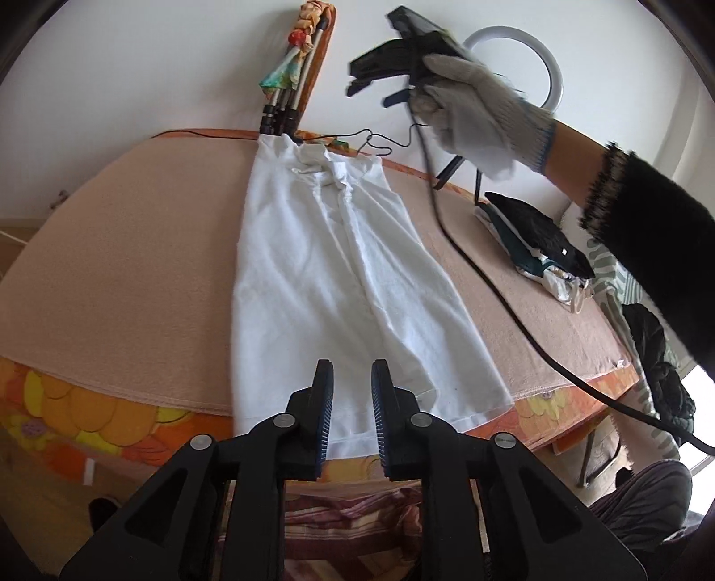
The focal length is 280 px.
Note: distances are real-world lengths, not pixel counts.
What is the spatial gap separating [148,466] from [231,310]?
128 millimetres

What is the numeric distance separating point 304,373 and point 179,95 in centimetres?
68.9

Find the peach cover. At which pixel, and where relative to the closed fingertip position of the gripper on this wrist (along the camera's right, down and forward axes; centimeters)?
(133, 267), offset (-19.0, -5.9, 5.2)

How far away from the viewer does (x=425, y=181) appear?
23.10 inches

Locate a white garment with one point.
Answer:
(322, 267)

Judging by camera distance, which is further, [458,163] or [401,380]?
[458,163]

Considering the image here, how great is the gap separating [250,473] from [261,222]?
25.0cm

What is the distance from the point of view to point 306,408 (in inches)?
3.39

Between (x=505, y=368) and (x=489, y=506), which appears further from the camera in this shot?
(x=505, y=368)

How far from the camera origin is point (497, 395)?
0.191 metres

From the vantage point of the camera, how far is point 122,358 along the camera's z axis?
0.435 feet

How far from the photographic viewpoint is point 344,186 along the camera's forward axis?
0.371m

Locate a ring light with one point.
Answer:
(549,67)

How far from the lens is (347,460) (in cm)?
14.2

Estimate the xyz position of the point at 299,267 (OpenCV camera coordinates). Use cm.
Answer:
(-4.5, -2.5, 23.4)

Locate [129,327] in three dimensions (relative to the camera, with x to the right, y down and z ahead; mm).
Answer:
(-160, 22, 149)

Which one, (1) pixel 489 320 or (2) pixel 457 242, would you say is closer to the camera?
(1) pixel 489 320

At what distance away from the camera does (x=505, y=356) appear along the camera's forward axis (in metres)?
0.244

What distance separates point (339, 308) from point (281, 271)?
0.191 feet

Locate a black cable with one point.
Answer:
(505, 304)

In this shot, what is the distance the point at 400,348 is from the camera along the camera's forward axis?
19.2cm
